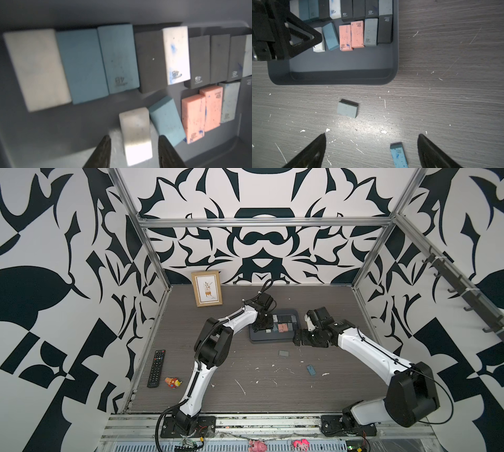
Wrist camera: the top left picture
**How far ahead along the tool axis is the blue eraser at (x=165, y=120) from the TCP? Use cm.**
1.2cm

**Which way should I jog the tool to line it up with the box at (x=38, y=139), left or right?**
left

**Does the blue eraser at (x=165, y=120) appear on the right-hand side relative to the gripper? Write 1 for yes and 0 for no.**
1

